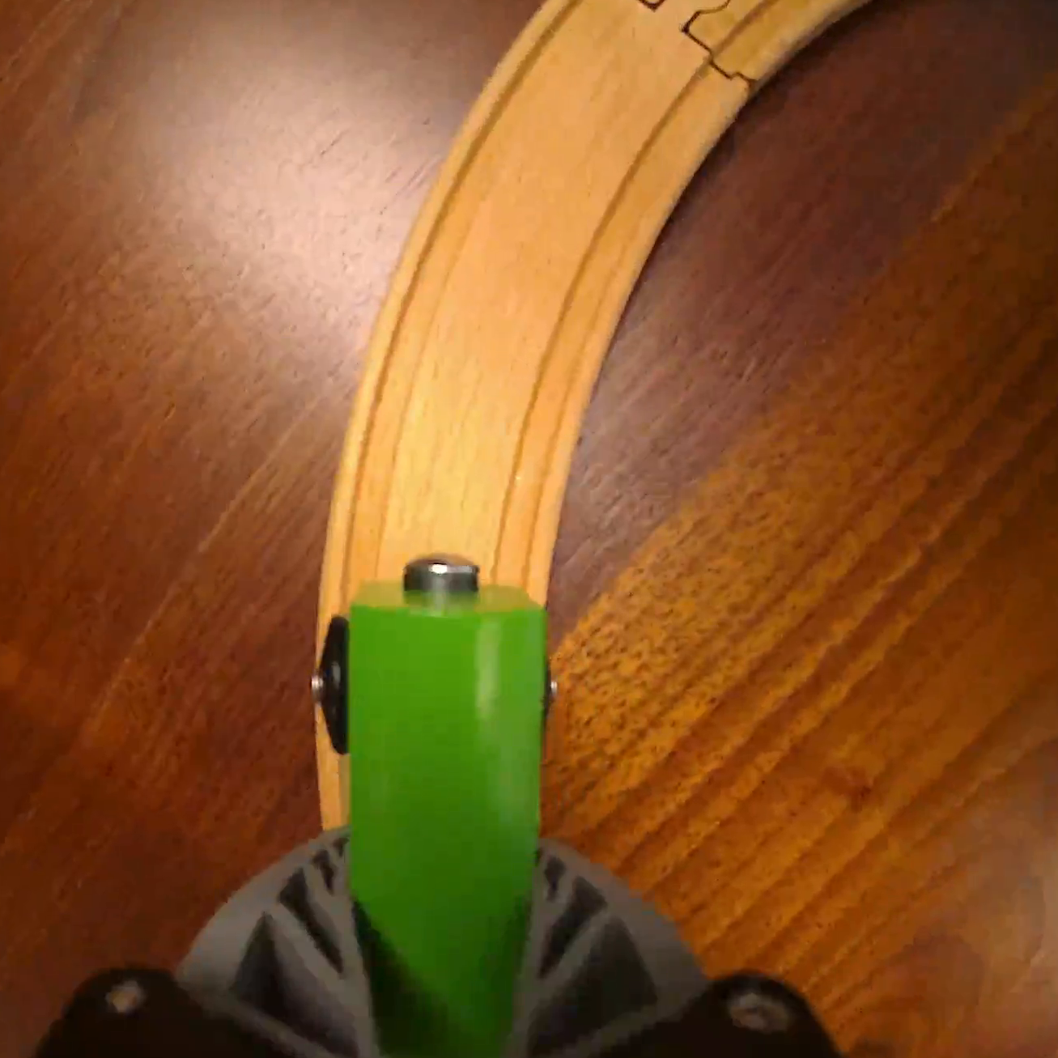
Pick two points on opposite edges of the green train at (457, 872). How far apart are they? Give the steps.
Actual size ≈ 2.5 cm
Edges: (346, 872), (533, 872)
Apparent size = 533 − 346 = 187 px
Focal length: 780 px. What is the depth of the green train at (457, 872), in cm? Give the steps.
Distance from the camera = focal length × actual size ÷ apparent size = 780 × 2.5 ÷ 187 = 10.4 cm
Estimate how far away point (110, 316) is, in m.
0.15
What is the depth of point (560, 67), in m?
0.13
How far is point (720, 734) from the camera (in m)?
0.15
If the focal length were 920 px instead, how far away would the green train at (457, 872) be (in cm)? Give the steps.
Distance from the camera = focal length × actual size ÷ apparent size = 920 × 2.5 ÷ 187 = 12.3 cm
